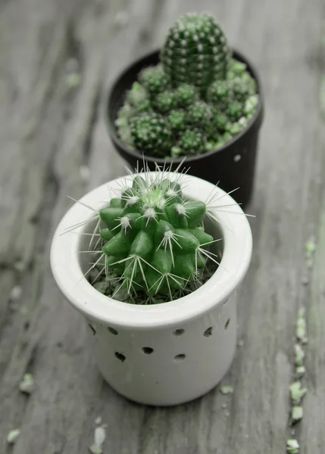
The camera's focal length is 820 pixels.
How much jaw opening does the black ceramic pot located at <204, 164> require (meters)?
0.074 meters
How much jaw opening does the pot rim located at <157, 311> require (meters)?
0.071 meters
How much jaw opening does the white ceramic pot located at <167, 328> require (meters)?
0.062 meters
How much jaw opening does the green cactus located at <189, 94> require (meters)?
0.061 meters
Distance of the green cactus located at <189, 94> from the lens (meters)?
0.364 meters
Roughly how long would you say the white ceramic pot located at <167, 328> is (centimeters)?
8.7 centimeters
